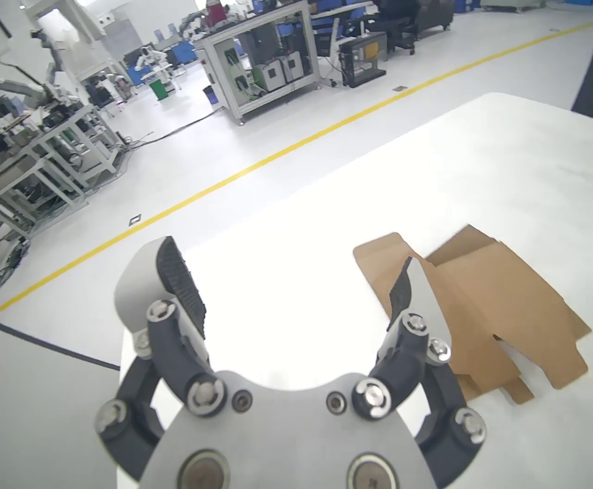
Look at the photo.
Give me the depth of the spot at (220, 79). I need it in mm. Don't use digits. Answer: Two thousand three hundred sixty-seven millimetres.
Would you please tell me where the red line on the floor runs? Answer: The line is yellow, not red; it runs diagonally across the floor beyond the table.
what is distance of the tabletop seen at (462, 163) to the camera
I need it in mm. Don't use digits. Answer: Three hundred ninety-nine millimetres.
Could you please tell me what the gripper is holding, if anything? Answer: The gripper's fingers are open and it doesn't appear to be holding anything.
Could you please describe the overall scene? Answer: A two-fingered gripper reaches over a white table with a flattened piece of brown cardboard on its right side. Beyond the table is a bright lab or workshop with a pale floor crossed by a yellow line. Workbenches, robotic equipment and chairs stand in the background.
